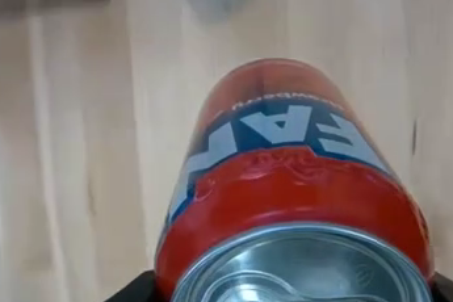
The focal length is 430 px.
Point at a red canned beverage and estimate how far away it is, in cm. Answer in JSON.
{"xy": [293, 223], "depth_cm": 7.7}
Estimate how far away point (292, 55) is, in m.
0.361
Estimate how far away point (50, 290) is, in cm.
40.3
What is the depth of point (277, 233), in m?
0.078
